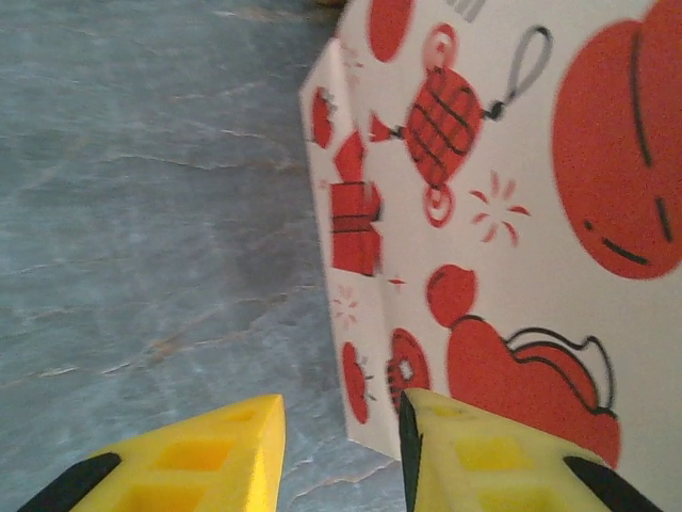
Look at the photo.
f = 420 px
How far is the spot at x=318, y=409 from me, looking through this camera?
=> 23.0 cm
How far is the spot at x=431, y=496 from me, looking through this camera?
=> 6.3 cm
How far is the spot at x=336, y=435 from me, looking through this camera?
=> 23.1 cm
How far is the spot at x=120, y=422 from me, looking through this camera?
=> 19.3 cm
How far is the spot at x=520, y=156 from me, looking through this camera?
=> 11.8 cm
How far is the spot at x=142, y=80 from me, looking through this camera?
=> 22.9 cm
